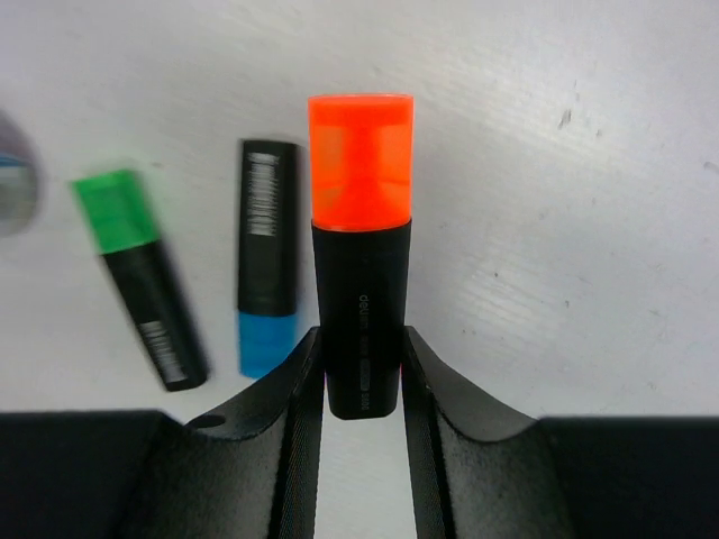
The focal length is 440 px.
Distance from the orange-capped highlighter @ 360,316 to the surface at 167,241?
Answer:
120 millimetres
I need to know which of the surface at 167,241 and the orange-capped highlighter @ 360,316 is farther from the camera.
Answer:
The surface at 167,241
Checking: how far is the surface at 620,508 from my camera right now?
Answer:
30 millimetres
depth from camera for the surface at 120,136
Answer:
188 millimetres
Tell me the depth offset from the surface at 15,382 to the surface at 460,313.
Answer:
-31 millimetres
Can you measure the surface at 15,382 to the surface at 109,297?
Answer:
80 millimetres
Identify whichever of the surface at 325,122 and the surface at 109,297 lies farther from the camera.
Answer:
The surface at 109,297
